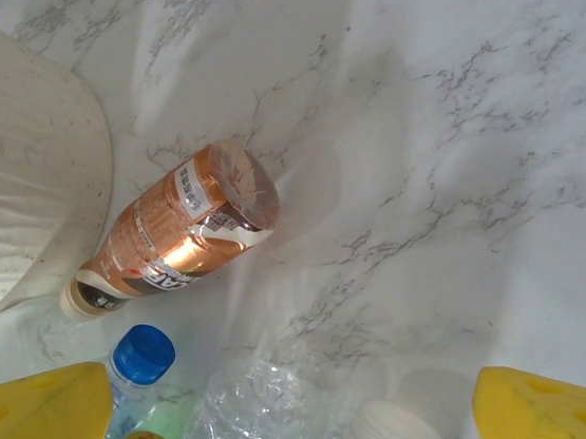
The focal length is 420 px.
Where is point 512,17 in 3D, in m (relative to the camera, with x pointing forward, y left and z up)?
(0.211, -0.111, 0.102)

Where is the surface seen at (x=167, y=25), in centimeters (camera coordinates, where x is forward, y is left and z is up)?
(30.7, 9.3, 14.3)

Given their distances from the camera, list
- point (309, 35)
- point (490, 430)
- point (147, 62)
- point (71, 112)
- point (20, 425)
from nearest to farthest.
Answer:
point (20, 425)
point (490, 430)
point (309, 35)
point (71, 112)
point (147, 62)

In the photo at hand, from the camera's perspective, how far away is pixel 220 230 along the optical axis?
20.4 centimetres

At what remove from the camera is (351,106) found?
0.24 meters

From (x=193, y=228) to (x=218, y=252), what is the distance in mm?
19

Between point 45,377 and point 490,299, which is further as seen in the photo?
point 490,299

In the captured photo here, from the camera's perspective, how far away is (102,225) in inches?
11.99

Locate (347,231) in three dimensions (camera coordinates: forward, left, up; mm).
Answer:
(231, -30, -7)

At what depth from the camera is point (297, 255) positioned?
0.24 meters

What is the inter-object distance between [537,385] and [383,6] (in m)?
0.22

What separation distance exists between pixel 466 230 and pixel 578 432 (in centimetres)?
15.2

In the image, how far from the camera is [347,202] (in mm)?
233

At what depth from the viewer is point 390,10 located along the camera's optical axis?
0.24 m

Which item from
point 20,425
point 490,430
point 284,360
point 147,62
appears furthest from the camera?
point 147,62

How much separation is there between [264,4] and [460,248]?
0.650 ft

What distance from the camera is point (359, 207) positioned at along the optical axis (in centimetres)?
23.1

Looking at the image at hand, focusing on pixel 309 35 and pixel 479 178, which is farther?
pixel 309 35

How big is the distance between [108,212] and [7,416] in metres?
0.26

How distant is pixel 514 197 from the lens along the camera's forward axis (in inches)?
7.86

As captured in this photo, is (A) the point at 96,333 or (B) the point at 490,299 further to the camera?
(A) the point at 96,333

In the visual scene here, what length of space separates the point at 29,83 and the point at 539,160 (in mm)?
296

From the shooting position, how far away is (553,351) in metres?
0.18
